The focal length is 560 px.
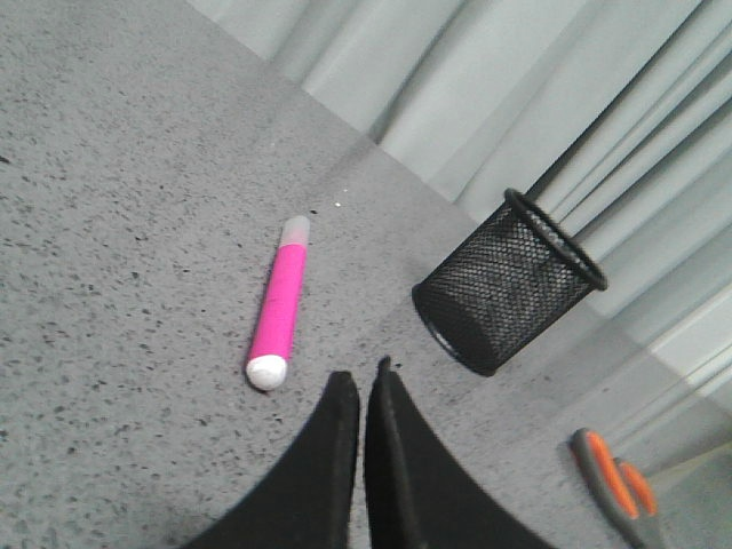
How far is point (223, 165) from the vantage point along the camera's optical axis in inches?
13.36

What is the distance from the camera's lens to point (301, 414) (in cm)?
22.7

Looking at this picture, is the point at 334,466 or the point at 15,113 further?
the point at 15,113

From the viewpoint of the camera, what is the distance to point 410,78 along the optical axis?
65.4cm

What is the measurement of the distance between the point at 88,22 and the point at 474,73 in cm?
40.3

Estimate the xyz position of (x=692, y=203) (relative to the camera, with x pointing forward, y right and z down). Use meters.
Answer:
(0.822, 0.470, -0.071)

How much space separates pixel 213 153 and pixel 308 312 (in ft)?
0.403

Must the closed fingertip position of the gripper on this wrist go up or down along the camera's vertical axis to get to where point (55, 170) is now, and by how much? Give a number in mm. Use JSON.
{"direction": "up", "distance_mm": 66}

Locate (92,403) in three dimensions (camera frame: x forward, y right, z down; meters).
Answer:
(0.166, -0.080, 0.044)

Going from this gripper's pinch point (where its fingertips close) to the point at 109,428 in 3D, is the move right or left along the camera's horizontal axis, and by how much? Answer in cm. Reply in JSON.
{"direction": "left", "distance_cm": 7.4}

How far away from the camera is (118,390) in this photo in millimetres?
175

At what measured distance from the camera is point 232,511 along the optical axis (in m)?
0.066

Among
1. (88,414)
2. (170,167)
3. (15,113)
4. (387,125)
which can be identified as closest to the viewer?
(88,414)

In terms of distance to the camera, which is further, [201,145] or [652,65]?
[652,65]

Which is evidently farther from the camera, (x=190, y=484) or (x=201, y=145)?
(x=201, y=145)

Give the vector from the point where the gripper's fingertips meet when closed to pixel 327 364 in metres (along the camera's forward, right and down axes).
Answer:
(0.149, -0.018, 0.020)

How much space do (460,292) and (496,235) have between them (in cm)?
4.5

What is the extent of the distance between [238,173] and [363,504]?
0.689ft

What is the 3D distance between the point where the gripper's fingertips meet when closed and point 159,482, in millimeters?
82

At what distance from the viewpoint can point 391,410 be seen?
9.4cm

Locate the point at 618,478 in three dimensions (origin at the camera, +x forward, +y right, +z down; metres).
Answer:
(0.385, 0.170, 0.153)

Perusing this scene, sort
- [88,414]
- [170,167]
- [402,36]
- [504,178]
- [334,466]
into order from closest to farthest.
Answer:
[334,466] < [88,414] < [170,167] < [402,36] < [504,178]

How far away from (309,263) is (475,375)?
0.134m

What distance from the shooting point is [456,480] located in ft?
0.248

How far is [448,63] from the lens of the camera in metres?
0.626

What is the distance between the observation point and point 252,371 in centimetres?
21.4

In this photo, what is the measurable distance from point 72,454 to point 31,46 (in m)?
0.228
